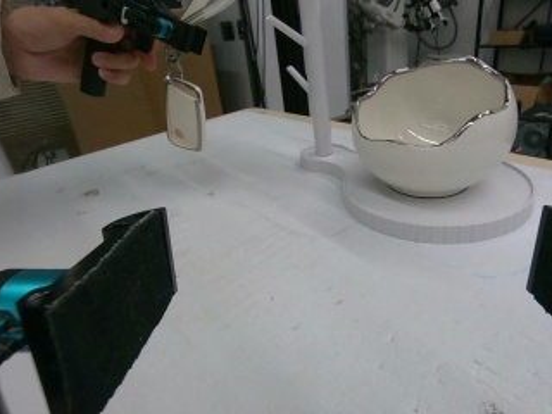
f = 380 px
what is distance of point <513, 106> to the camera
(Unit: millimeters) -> 264 mm.
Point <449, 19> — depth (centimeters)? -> 281.3 cm.
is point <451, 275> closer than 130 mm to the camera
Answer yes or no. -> No.
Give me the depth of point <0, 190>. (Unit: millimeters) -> 523 mm.
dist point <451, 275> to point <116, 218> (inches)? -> 12.5 in.
